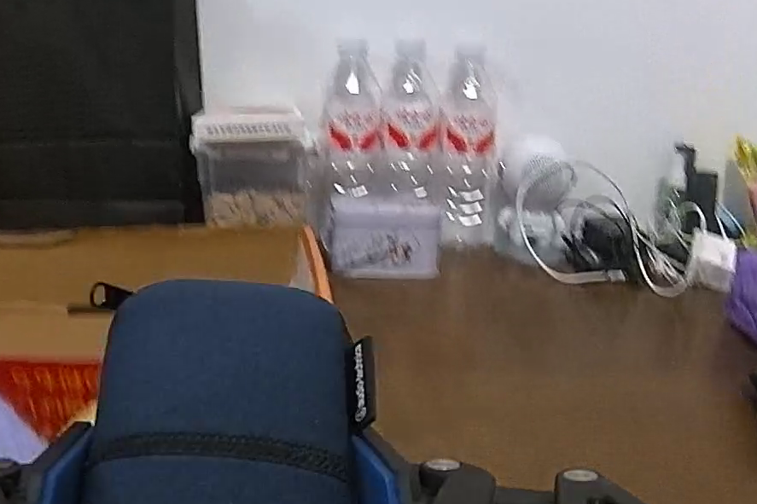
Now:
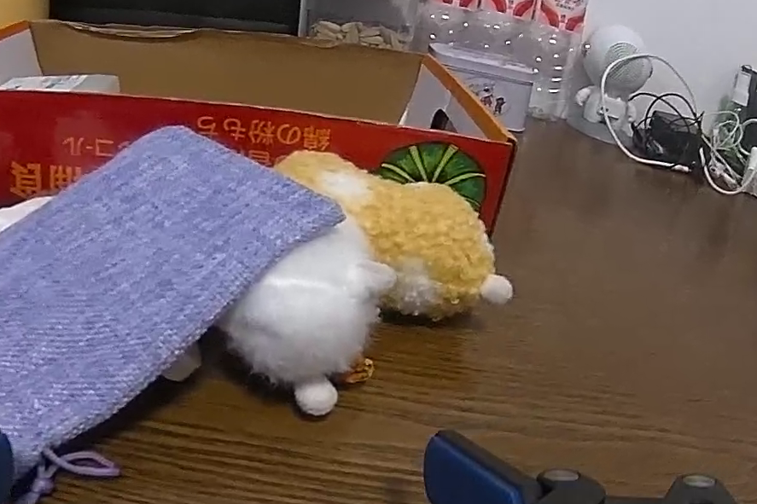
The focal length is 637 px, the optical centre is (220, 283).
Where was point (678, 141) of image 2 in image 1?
[612, 246]
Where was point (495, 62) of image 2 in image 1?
[398, 208]
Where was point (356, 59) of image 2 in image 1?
[233, 242]
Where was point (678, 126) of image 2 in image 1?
[610, 230]
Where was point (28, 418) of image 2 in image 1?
out of view
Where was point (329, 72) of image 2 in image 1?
[208, 258]
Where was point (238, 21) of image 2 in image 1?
[135, 203]
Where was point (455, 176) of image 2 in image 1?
hidden
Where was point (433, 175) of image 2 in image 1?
hidden
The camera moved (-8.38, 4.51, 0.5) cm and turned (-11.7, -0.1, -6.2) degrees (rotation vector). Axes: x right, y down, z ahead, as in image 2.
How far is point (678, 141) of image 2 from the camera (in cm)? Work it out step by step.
Same point in image 1: (612, 246)
Lens distortion: too large to triangulate
Estimated depth: about 54.5 cm
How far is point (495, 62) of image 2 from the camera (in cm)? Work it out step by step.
Same point in image 1: (398, 208)
Lens distortion: too large to triangulate
Estimated depth: about 53.3 cm
